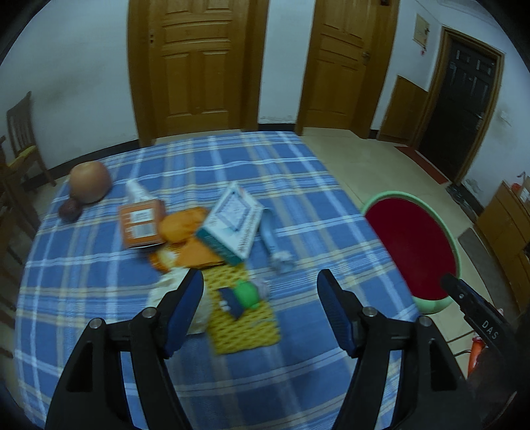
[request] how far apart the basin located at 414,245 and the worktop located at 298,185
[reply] That's roughly 0.32 m.
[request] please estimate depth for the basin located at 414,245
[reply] It's roughly 0.37 m from the lens.
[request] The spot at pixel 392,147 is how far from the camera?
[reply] The camera is 1.98 m from the spot at pixel 392,147.
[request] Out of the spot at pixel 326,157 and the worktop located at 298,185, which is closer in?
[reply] The closer one is the worktop located at 298,185.
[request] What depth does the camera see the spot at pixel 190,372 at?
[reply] I'd estimate 0.13 m.
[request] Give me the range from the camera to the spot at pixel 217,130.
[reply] The camera is 1.68 m from the spot at pixel 217,130.
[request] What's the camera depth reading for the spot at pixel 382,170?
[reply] Looks like 1.51 m.
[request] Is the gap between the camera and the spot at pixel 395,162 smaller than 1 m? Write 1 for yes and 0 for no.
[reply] 0
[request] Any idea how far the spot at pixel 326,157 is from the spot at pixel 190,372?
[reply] About 1.64 m.
